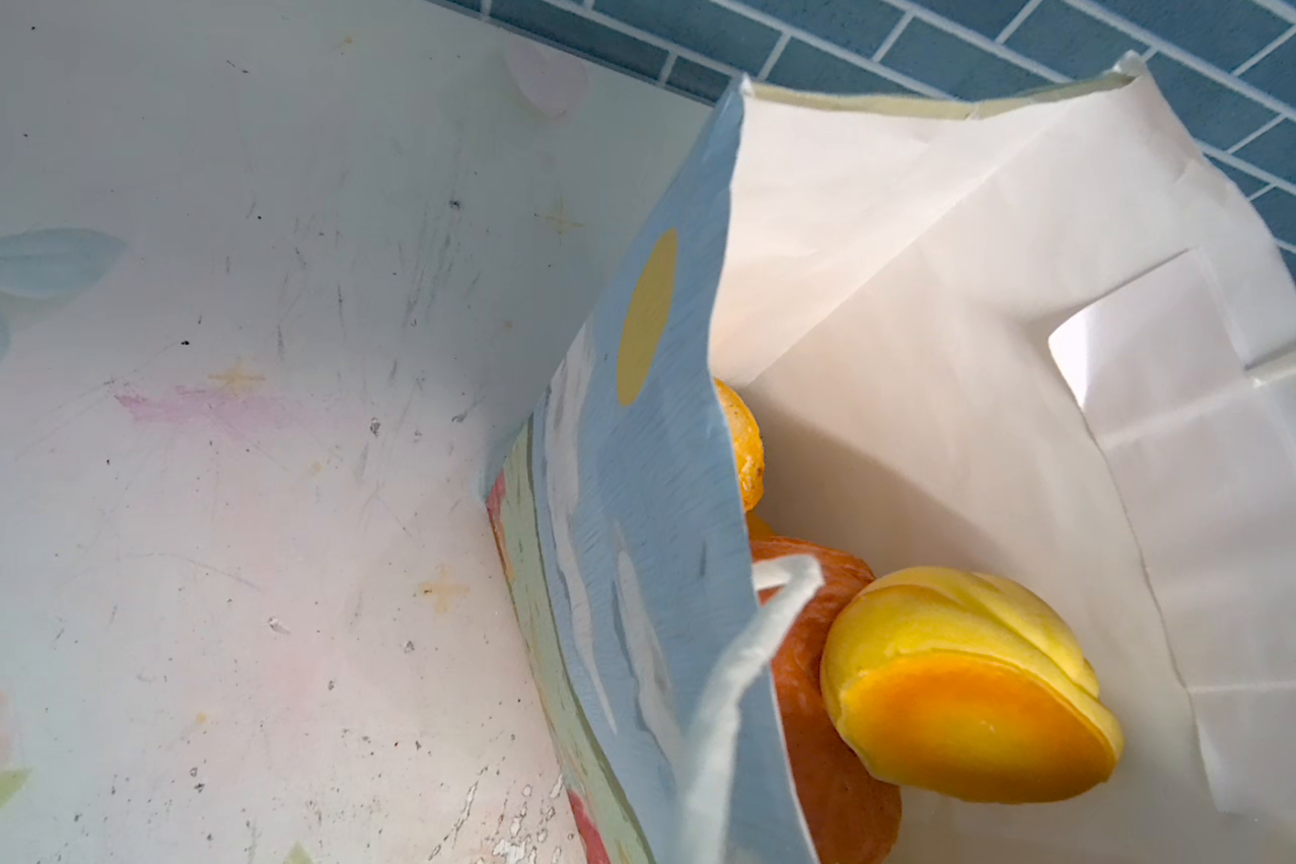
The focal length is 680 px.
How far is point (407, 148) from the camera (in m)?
0.393
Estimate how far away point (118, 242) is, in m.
0.333
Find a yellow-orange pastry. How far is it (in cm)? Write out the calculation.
Position in the image: (958, 682)
Edges: (956, 797), (994, 577)
Size in pixels = √((994 - 956)² + (797 - 577)²) = 223 px
True size ≈ 6.2 cm
Depth = focal length · true size / size in pixels = 680 · 6.2 / 223 = 18.9 cm
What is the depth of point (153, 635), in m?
0.302
